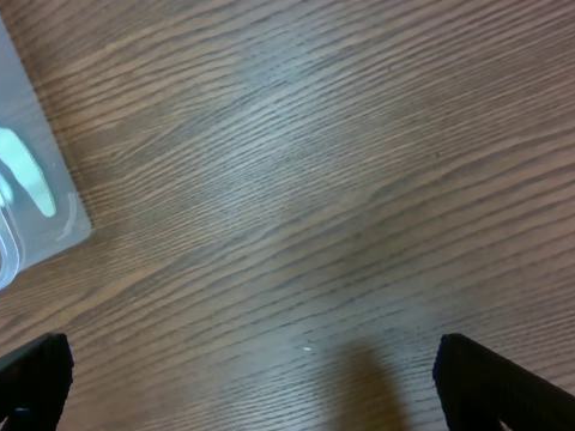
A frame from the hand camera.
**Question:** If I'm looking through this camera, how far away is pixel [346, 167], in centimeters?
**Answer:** About 27.0cm.

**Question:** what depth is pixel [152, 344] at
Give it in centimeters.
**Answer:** Estimated at 29.9cm.

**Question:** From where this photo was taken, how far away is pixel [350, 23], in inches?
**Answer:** Its depth is about 10.1in.

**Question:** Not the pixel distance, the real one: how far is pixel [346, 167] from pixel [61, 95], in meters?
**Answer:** They're about 0.219m apart.

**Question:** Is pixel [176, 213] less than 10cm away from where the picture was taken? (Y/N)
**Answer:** N.

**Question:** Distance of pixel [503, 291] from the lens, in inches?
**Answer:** The depth is 10.8in.

